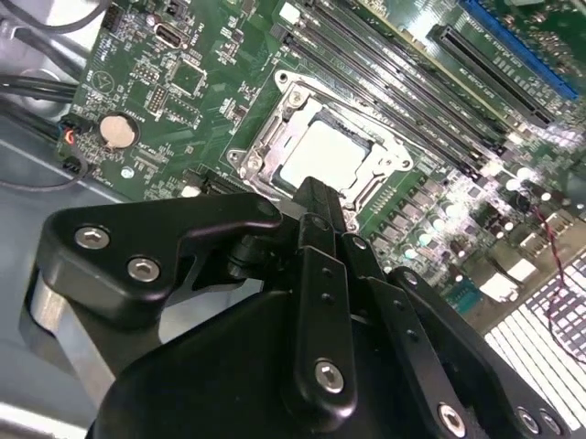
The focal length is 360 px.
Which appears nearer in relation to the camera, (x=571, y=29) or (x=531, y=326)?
(x=571, y=29)

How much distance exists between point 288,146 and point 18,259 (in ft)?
0.493

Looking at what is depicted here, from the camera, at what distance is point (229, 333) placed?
0.233ft

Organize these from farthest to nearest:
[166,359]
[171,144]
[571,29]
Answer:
[171,144] → [571,29] → [166,359]

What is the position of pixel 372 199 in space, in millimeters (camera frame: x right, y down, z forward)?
(55, -12, 249)

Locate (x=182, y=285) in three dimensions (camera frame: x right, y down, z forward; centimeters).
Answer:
(-2.8, 1.8, 9.3)

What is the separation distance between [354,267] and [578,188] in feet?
0.725

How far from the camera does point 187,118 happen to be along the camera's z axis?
221mm

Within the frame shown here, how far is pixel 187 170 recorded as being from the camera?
0.773 feet

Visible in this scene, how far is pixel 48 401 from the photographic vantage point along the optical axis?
12.0 cm

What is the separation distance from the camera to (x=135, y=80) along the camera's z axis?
0.688 ft

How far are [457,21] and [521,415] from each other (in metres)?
0.199

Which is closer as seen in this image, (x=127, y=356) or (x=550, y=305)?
(x=127, y=356)

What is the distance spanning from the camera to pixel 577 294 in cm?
21.9

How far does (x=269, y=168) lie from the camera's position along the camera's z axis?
0.753ft

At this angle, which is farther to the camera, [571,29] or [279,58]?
[279,58]

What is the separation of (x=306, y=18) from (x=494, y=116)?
0.128m

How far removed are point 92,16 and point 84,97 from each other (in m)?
0.046

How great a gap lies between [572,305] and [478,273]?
0.057 metres

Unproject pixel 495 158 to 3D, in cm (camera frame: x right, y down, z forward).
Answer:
(12.5, -3.6, 22.0)

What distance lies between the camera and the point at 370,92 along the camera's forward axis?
21.4 cm

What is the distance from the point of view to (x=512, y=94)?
0.210 metres

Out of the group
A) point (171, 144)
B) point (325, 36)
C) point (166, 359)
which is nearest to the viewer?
point (166, 359)
